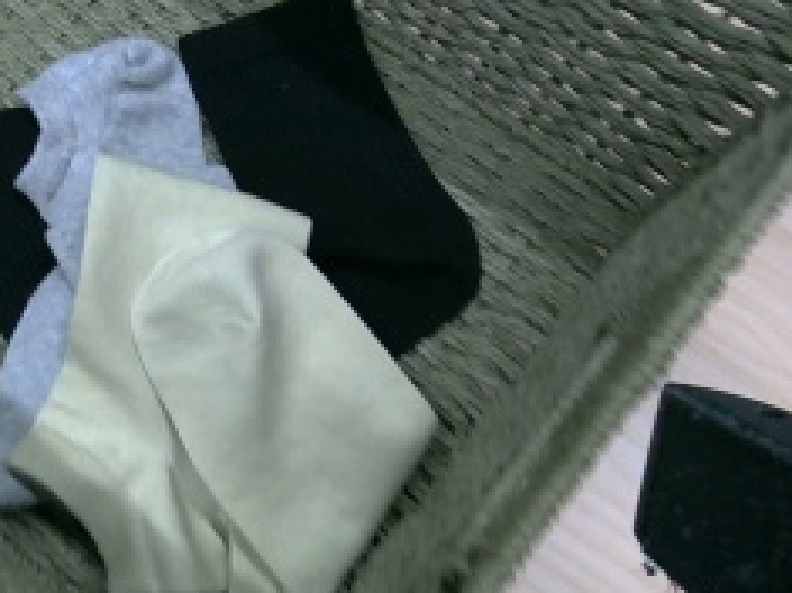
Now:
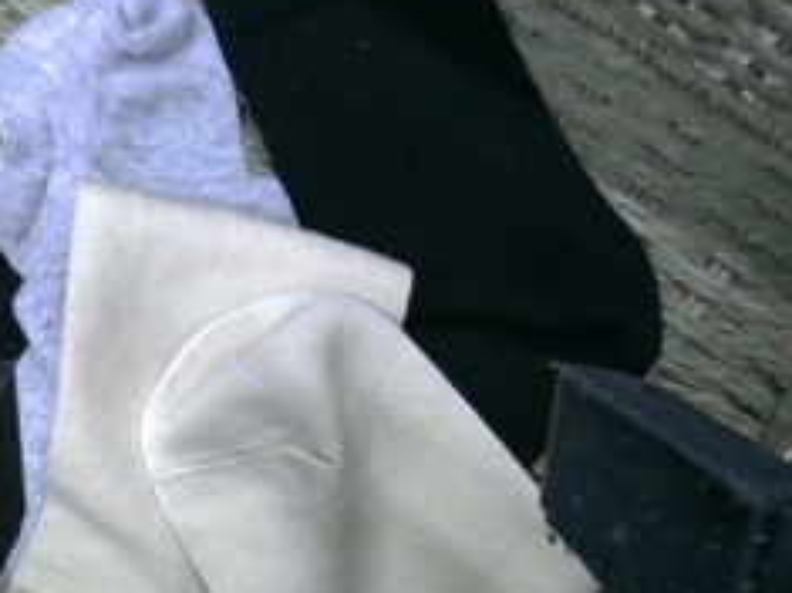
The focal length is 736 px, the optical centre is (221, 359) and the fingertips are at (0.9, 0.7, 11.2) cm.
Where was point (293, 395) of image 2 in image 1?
[232, 291]
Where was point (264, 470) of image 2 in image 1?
[212, 333]
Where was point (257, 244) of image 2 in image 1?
[211, 198]
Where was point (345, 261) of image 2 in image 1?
[268, 211]
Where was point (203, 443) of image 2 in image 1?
[172, 316]
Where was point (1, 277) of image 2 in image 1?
[34, 223]
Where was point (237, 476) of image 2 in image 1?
[194, 339]
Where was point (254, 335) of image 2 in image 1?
[208, 249]
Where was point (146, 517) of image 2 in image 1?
[132, 366]
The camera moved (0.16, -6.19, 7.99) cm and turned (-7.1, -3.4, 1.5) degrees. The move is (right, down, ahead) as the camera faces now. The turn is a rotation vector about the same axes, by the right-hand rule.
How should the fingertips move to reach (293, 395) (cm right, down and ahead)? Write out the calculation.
Same point in image 1: (232, 291)
Lens distortion: small
Corrected for the turn = (232, 291) rotated by (7.1, 3.4, -1.5) degrees = (273, 196)
Shift in y = 196 − 395 = -199 px
Pixels from centre = 196 − 359 = -163 px
Depth = (focal length × move down − pixels from centre × move ahead) / shift = (736 × (-6.19) − (-163) × 7.99) / (-199) = (-4555.84 − (-1302.37)) / (-199) = -3253.47 / (-199) = 16.3 cm
Right of the camera = (x − centre x) × depth / focal length = (293 − 221) × 16.3 / 736 = 1.6 cm
Down from the camera = (y − centre y) × depth / focal length = (395 − 359) × 16.3 / 736 = 0.8 cm
From the fingertips = (right, down, depth) − fingertips = (1.6, 0.8, 16.3) − (0.9, 0.7, 11.2) = (0.7, 0.1, 5.1) cm
Between the fingers? no
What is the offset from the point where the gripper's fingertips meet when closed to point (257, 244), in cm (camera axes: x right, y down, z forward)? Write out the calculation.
Same point in image 1: (211, 198)
Lens distortion: small
Corrected for the turn = (211, 198) rotated by (7.1, 3.4, -1.5) degrees = (250, 99)
Shift in y = 99 − 244 = -145 px
Pixels from centre = 99 − 359 = -260 px
Depth = (focal length × move down − pixels from centre × move ahead) / shift = (736 × (-6.19) − (-260) × 7.99) / (-145) = (-4555.84 − (-2077.4)) / (-145) = -2478.44 / (-145) = 17.1 cm
Right of the camera = (x − centre x) × depth / focal length = (257 − 221) × 17.1 / 736 = 0.8 cm
Down from the camera = (y − centre y) × depth / focal length = (244 − 359) × 17.1 / 736 = -2.7 cm
From the fingertips = (right, down, depth) − fingertips = (0.8, -2.7, 17.1) − (0.9, 0.7, 11.2) = (-0.1, -3.4, 5.9) cm
Between the fingers? no
